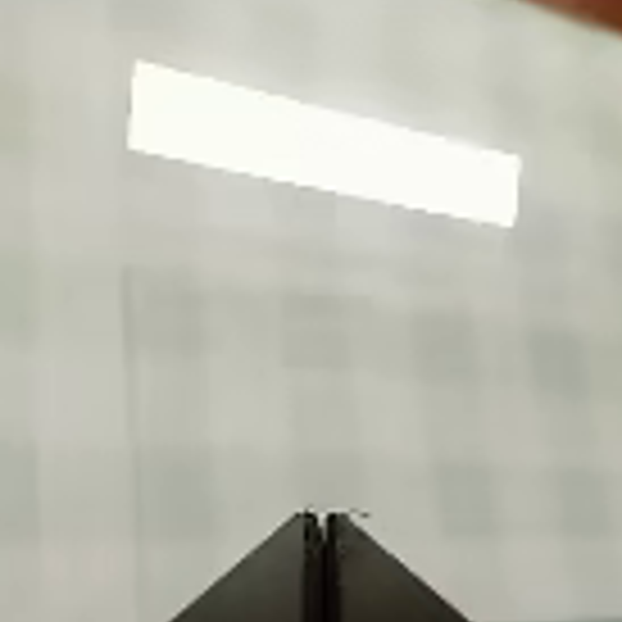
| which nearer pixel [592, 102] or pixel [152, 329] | Pixel [152, 329]. |
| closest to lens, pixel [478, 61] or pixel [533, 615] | Pixel [533, 615]. |
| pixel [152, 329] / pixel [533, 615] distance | 229 mm. |
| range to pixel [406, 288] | 554 mm. |
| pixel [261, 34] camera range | 570 mm. |
